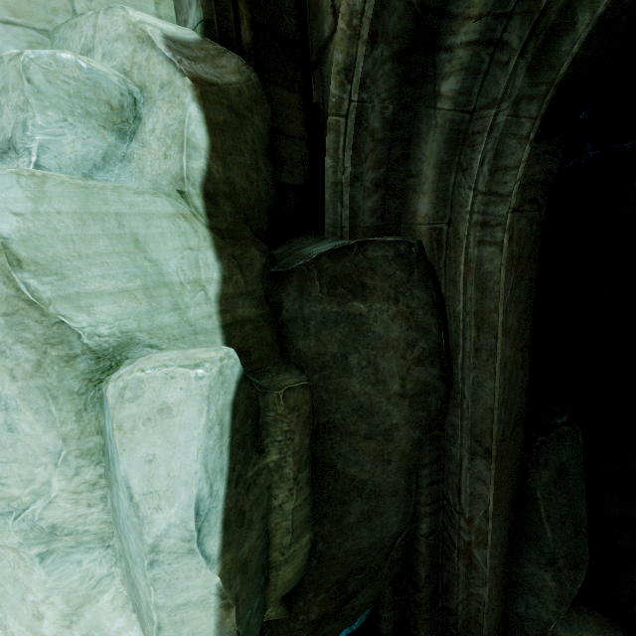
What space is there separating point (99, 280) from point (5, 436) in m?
0.88

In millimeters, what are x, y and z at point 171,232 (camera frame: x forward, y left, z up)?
(1643, 757, 444)

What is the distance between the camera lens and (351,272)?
6.63 feet

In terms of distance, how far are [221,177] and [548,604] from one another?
3.92m

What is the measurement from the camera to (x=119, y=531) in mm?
1615

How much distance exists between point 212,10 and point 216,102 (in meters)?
0.79

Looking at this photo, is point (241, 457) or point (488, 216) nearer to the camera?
point (241, 457)

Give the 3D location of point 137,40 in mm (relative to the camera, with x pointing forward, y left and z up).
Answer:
(1770, 1004, 1546)

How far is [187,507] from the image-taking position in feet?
4.20

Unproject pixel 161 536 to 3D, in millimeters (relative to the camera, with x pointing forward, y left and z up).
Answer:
(1268, 624, -869)

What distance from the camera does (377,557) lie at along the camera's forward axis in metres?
2.71

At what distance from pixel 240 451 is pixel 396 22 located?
230 cm

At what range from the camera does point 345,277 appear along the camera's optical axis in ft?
6.61

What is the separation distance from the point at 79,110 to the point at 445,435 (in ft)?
9.99

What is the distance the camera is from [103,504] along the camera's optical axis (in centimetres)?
172

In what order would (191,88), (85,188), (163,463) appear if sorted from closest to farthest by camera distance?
1. (163,463)
2. (85,188)
3. (191,88)

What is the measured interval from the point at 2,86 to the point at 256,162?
4.05 feet

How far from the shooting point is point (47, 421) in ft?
4.87

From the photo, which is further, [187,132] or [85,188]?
[187,132]

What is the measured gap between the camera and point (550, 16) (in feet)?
4.71

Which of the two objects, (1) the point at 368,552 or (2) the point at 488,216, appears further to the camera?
(1) the point at 368,552

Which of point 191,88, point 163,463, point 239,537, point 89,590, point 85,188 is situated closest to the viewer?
point 163,463

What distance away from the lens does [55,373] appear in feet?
4.62
